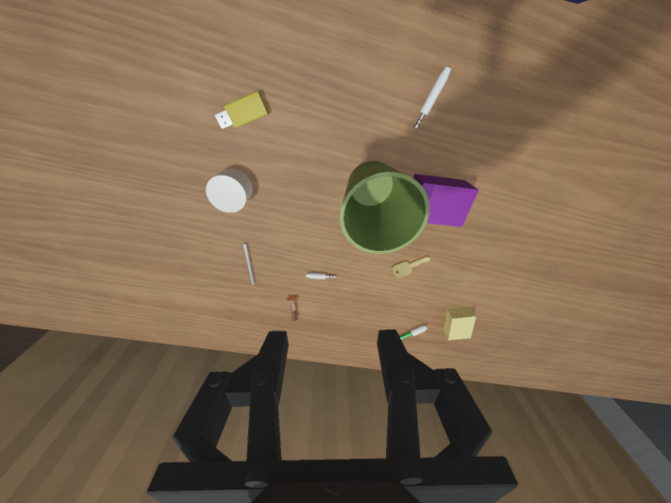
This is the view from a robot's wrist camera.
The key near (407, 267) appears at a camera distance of 12.7 inches.
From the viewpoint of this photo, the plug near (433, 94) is 8.4 inches away.
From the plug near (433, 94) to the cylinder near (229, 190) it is 8.0 inches.
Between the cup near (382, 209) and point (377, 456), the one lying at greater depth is point (377, 456).
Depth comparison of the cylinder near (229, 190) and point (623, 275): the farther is point (623, 275).
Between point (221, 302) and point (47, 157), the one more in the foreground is point (47, 157).
